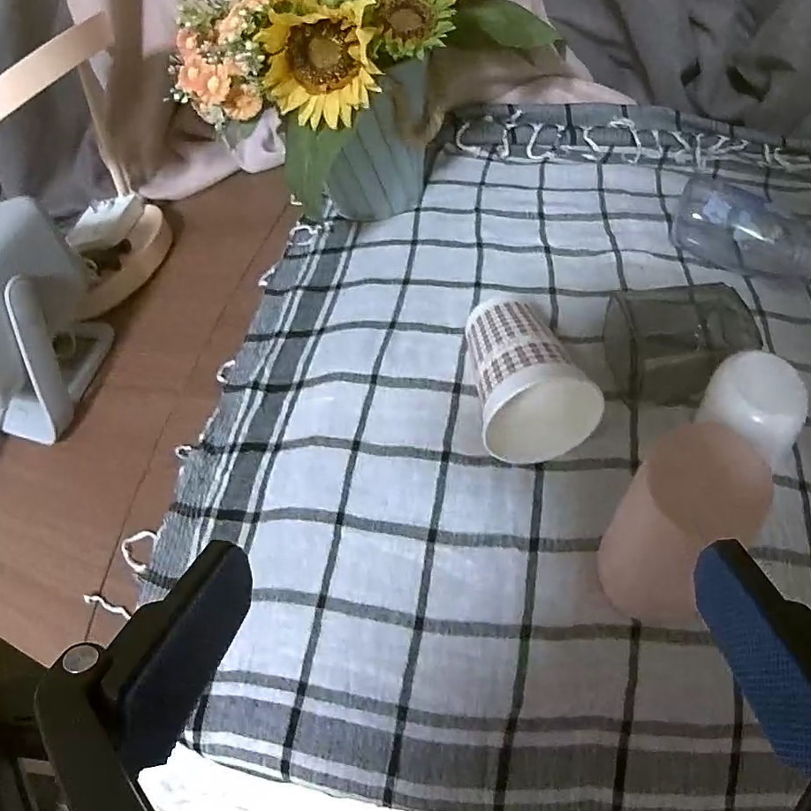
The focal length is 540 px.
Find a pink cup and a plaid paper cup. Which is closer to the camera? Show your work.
Pink cup: pixel (682, 524), depth ≈ 19.7 cm
Plaid paper cup: pixel (531, 382), depth ≈ 29.1 cm
Depths: 19.7 < 29.1
Closer: pink cup
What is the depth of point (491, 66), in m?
0.512
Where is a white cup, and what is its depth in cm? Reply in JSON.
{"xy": [758, 399], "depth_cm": 27.4}
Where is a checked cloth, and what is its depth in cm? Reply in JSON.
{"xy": [409, 586], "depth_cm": 29.7}
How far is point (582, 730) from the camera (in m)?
0.238
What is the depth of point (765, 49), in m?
0.405
